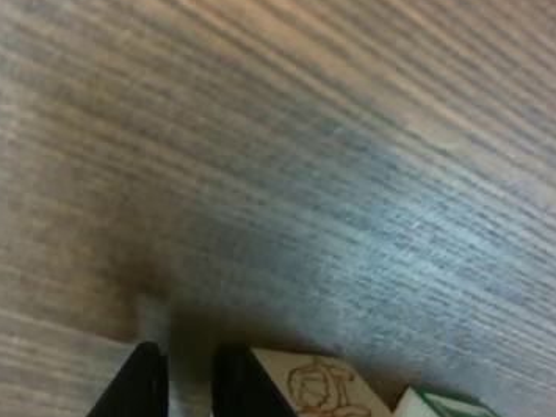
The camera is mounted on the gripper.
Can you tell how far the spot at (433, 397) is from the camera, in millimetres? Roughly 135 millimetres.
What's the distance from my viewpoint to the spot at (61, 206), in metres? Approximately 0.087 metres.
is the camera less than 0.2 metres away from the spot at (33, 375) yep
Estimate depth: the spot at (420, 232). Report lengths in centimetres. Estimated at 12.2 centimetres.
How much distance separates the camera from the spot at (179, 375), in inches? About 4.3 inches.
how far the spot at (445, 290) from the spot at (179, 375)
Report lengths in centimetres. Around 6.7 centimetres.
